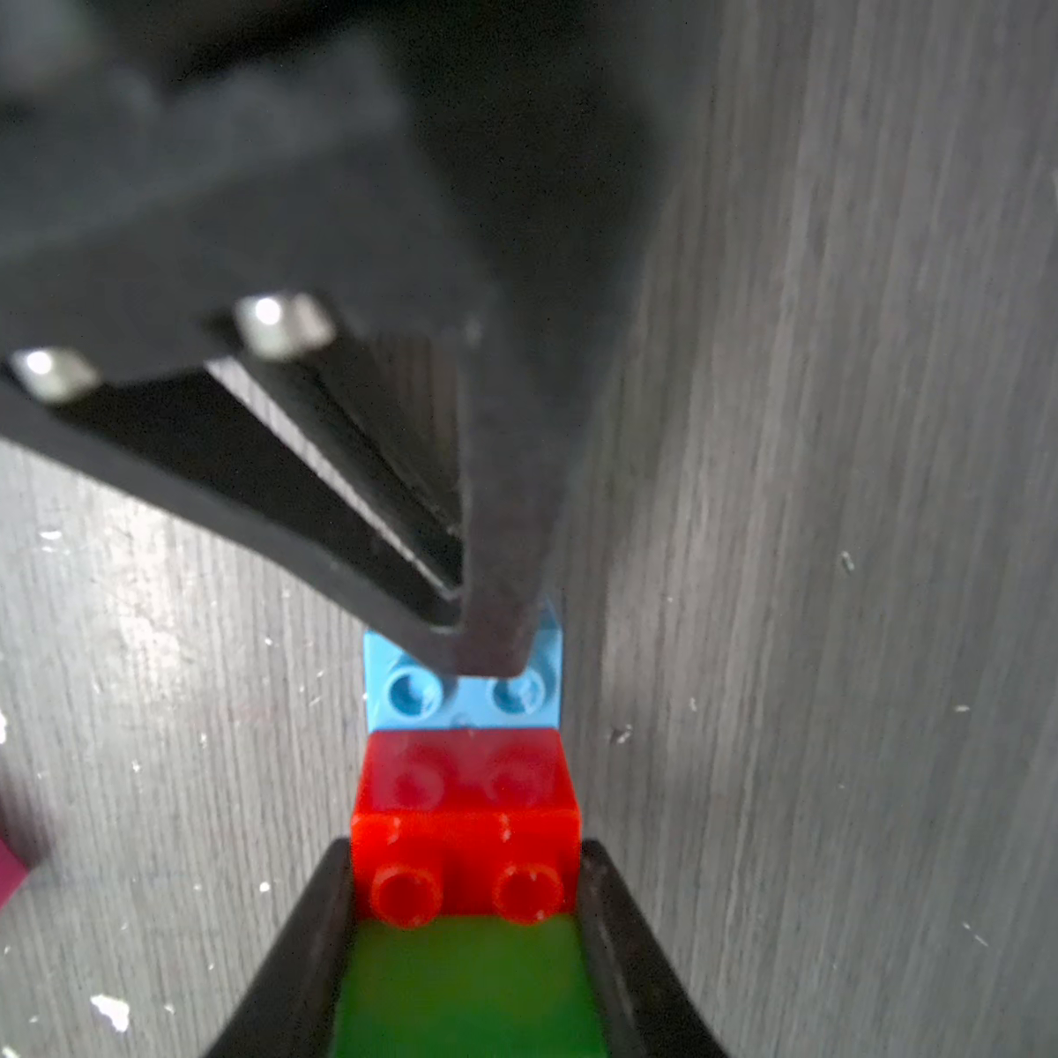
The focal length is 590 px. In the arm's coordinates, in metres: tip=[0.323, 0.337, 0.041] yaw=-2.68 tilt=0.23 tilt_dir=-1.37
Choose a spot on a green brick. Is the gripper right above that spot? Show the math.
Green brick: at (463, 986)
Going straight down, the gripper lands at: (493, 870)
Gap right in the picture ≈ -0.005 m
Gap up in the picture ≈ 0.005 m, ignoring height (the point only appears below the landing spot because of the viewpoint)
Picture right, in the arm's axes = (cos(yaw), sin(yaw)) = (cos(-2.68), sin(-2.68)) = (-0.895, -0.445)
Picture up, in the arm's axes = (-sin(yaw), cos(yaw)) = (0.445, -0.895)
Move = gap right * picture right + gap up * picture up = -0.005 * (-0.895, -0.445) + 0.005 * (0.445, -0.895) = (0.007, -0.002) m
New position = tip + move = (0.323, 0.337) + (0.007, -0.002) = (0.330, 0.335) m
Length of the move = sqrt(0.007^2 + (-0.002)^2) = 0.007 m
Lined up (within 0.02 m)? 0.007 < 0.02, so yes
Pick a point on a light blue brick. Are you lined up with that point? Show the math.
Light blue brick: at (416, 699)
Going straight down, the gripper lands at: (493, 870)
Gap right in the picture ≈ -0.013 m
Gap up in the picture ≈ 0.026 m
Picture right, in the arm's axes = (cos(yaw), sin(yaw)) = (cos(-2.68), sin(-2.68)) = (-0.895, -0.445)
Picture up, in the arm's axes = (-sin(yaw), cos(yaw)) = (0.445, -0.895)
Move = gap right * picture right + gap up * picture up = -0.013 * (-0.895, -0.445) + 0.026 * (0.445, -0.895) = (0.023, -0.017) m
New position = tip + move = (0.323, 0.337) + (0.023, -0.017) = (0.346, 0.320) m
Length of the move = sqrt(0.023^2 + (-0.017)^2) = 0.029 m
Lined up (within 0.02 m)? 0.029 >= 0.02, so no
